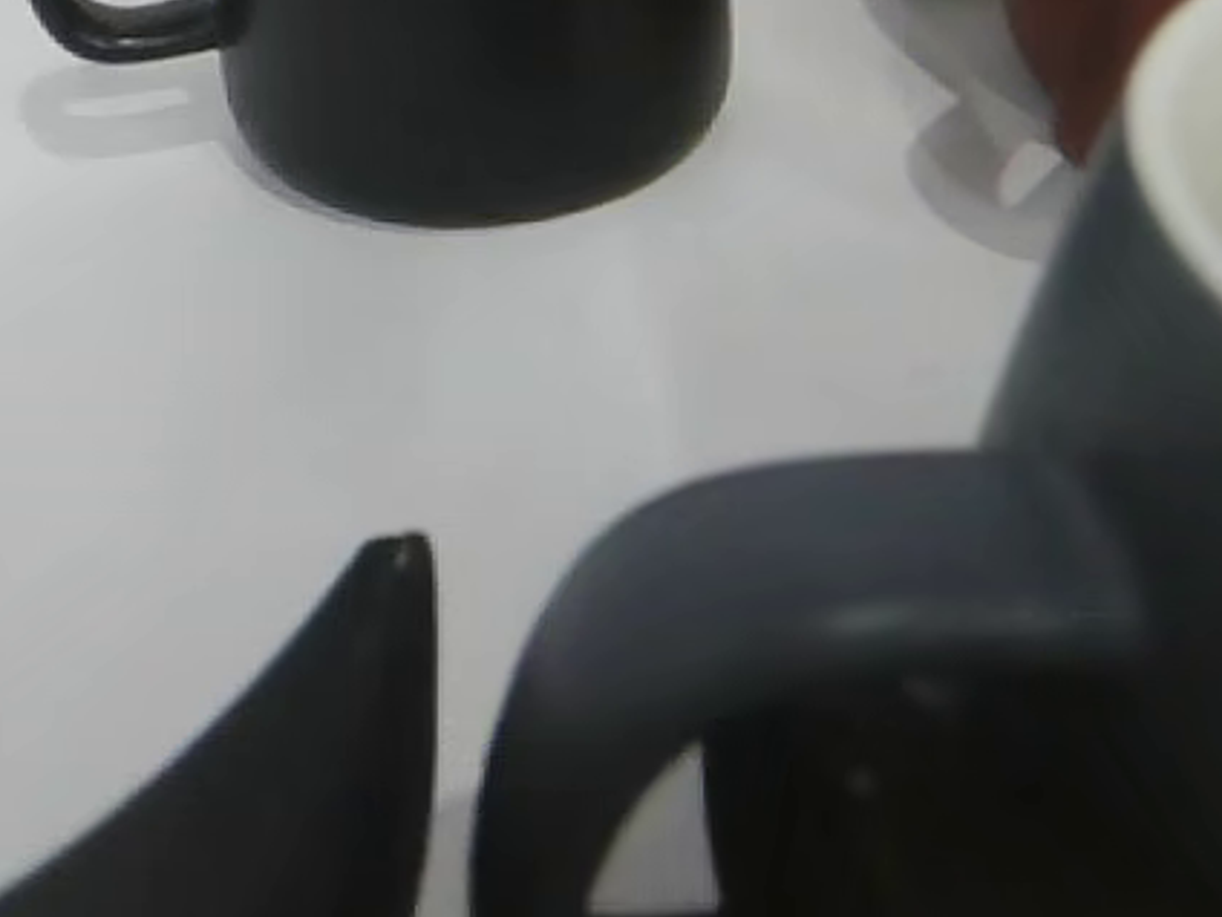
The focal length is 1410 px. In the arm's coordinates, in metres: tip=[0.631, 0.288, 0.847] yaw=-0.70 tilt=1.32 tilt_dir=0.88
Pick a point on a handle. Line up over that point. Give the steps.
Handle: at (794, 563)
Going straight down, the gripper lands at: (567, 841)
Gap right in the image ≈ 0.014 m
Gap up in the image ≈ -0.021 m, after correcting for the viewing angle (in raw pixels, the point is above the landing spot)
Image right, in the arm's axes = (cos(yaw), sin(yaw)) = (cos(-0.70), sin(-0.70)) = (0.765, -0.644)
Image up, in the arm's axes = (-sin(yaw), cos(yaw)) = (0.644, 0.765)
Move = gap right × image right + gap up × image up = 0.014 × (0.765, -0.644) + (-0.021) × (0.644, 0.765) = (-0.003, -0.025) m
Goal = tip + move = (0.631, 0.288) + (-0.003, -0.025) = (0.628, 0.263) m
Distance to move = √((-0.003)² + (-0.025)²) = 0.025 m
Already lined up (within 0.02 m)? 0.025 ≥ 0.02, so no
